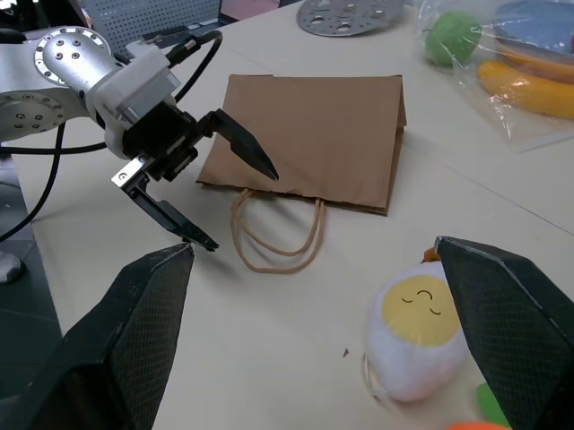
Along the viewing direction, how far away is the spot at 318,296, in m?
0.293 m
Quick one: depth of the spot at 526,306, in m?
0.065 m
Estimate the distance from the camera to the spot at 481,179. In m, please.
0.372 m
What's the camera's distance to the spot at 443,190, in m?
0.367 m
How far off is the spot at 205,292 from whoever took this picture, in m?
0.303 m
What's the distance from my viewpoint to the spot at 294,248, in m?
0.328 m
